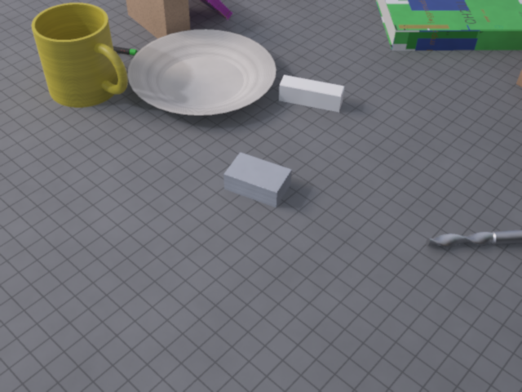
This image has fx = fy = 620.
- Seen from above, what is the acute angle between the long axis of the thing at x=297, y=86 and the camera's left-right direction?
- 16 deg
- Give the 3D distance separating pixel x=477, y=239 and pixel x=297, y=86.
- 10 inches
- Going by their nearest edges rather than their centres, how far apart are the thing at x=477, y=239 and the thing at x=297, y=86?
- 8 inches
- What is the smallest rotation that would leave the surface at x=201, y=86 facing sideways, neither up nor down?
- 90 deg
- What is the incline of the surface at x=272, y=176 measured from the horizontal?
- 0 deg
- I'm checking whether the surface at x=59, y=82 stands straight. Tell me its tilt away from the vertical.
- 0 deg
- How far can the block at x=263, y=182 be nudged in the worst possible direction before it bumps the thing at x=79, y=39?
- 6 inches
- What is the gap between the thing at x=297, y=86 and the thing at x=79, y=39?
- 6 inches
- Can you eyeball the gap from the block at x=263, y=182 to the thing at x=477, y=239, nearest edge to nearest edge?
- 5 inches
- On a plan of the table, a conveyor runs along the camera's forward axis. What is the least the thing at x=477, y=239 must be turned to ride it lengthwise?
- 84 deg
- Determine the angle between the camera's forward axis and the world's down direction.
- 44 deg
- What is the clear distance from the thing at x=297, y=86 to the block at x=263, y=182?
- 5 inches
